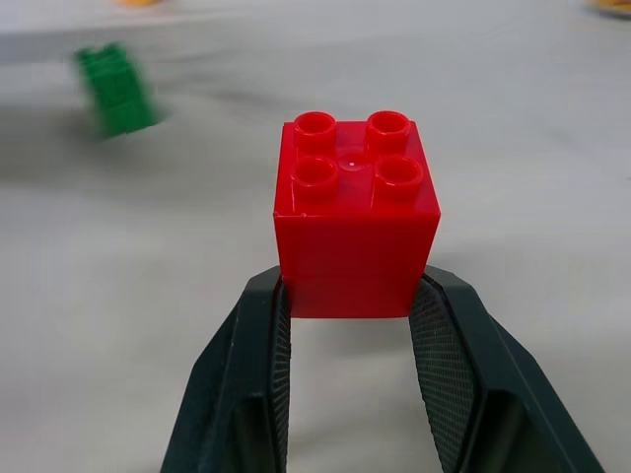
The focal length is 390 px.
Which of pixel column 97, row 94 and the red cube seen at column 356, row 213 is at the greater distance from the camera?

Pixel column 97, row 94.

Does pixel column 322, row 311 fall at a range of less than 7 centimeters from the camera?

No.

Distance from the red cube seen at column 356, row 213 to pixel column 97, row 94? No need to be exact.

21 centimeters.

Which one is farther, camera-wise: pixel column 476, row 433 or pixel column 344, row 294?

Pixel column 344, row 294.

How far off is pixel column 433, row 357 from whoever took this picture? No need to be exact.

8 centimeters.

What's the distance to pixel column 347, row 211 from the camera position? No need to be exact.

7 centimeters.

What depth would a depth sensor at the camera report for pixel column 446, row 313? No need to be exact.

7 centimeters.

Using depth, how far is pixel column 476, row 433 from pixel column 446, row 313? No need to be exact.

2 centimeters.

